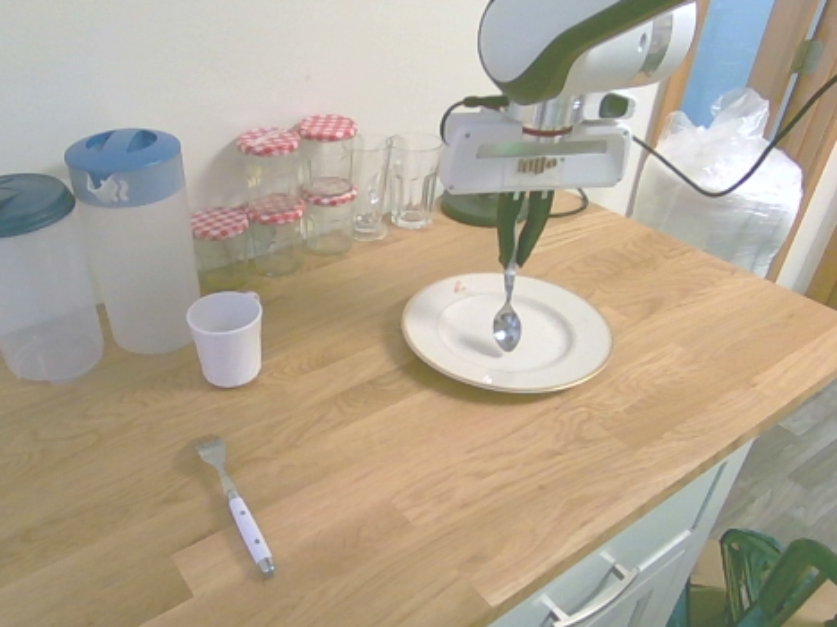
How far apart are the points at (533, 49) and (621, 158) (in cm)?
25.6
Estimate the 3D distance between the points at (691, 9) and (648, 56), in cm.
4.7
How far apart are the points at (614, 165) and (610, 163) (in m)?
0.005
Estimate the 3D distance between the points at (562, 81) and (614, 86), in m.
0.065
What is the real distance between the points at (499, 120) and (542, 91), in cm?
15.6
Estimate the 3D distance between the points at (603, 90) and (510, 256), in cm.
24.3
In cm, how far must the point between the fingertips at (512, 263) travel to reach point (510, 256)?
2.1
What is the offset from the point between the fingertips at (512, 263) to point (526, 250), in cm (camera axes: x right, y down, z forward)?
1.1, -1.1, -2.1
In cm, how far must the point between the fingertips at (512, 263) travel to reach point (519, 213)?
7.0
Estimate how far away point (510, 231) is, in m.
0.778
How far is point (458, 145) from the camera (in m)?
0.703
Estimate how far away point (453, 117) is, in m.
0.700
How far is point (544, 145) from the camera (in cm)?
71.8
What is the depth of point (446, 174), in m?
0.721
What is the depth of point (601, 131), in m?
0.703
